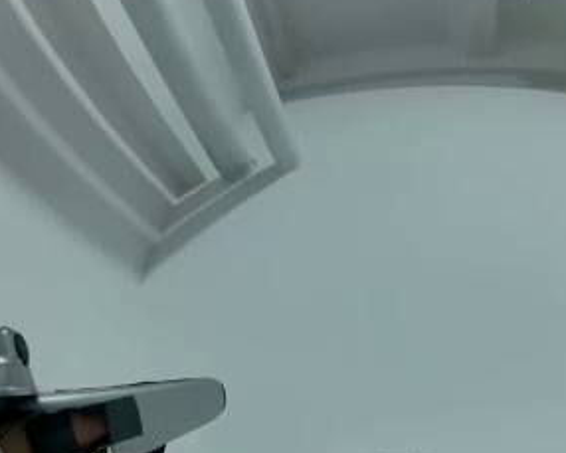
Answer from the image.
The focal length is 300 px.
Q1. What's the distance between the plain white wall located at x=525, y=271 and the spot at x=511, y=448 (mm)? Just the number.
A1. 421

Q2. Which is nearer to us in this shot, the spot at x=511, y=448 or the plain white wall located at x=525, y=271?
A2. spot at x=511, y=448

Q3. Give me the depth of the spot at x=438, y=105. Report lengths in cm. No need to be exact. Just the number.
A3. 114

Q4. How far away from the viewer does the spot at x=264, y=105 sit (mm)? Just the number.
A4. 974

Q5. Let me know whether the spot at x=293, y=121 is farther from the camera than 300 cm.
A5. No.

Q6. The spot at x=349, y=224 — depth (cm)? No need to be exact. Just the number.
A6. 85

